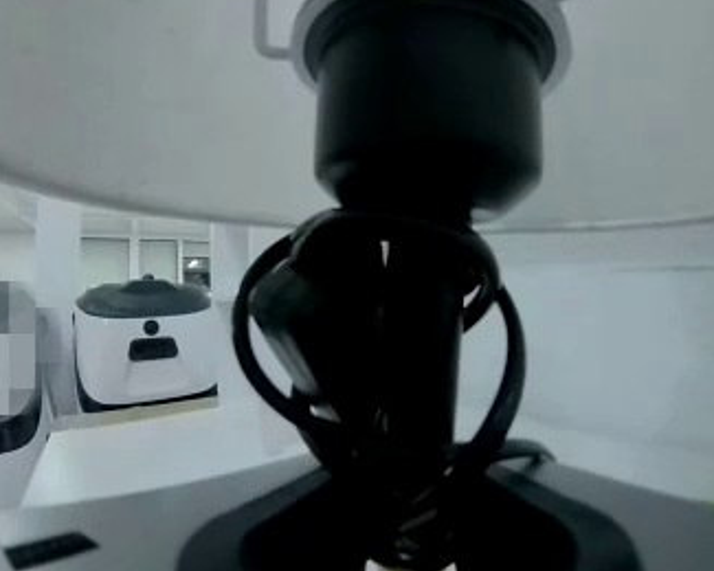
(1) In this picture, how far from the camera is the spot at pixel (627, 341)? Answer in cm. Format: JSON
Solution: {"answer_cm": 28.0}
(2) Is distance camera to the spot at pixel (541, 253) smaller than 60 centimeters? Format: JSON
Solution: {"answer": true}
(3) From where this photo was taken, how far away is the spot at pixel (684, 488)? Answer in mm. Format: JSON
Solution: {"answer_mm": 204}
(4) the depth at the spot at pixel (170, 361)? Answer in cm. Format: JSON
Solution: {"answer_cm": 112.5}
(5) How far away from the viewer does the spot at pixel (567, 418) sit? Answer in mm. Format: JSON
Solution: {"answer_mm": 332}
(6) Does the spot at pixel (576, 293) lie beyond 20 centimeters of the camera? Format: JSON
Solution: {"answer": true}
